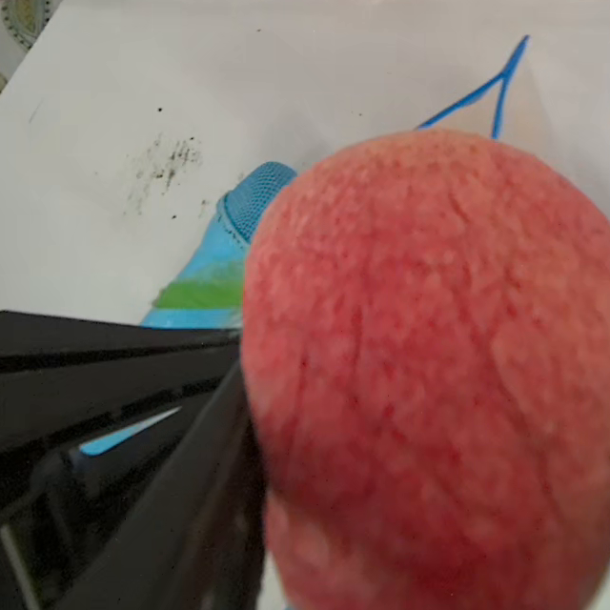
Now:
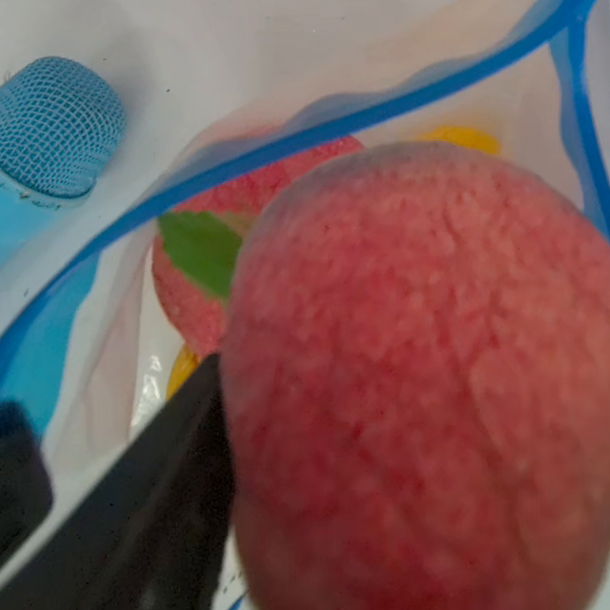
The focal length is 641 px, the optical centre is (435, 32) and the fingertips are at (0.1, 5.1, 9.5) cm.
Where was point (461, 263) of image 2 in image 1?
[472, 241]
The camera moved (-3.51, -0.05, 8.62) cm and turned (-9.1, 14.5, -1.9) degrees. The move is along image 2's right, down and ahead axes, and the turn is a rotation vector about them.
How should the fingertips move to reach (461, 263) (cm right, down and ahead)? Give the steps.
Match in image 1: (472, 241)
Lens distortion: small
Corrected for the turn = (472, 241) rotated by (9.1, -14.5, 1.9) degrees = (304, 134)
Parallax in x = 304 - 461 = -157 px
Pixels from centre = 304 - 435 = -131 px
Depth = (focal length * move right - pixels from centre * move ahead) / parallax = (641 * (-3.51) - (-131) * 8.62) / (-157) = (-2249.91 - (-1129.22)) / (-157) = -1120.69 / (-157) = 7.1 cm
Right of the camera: about 0.3 cm
Down from the camera: about 2.4 cm
From the fingertips = (right, down, depth) - fingertips = (0.3, 2.4, 7.1) - (0.1, 5.1, 9.5) = (0.2, -2.7, -2.4) cm
Between the fingers? no
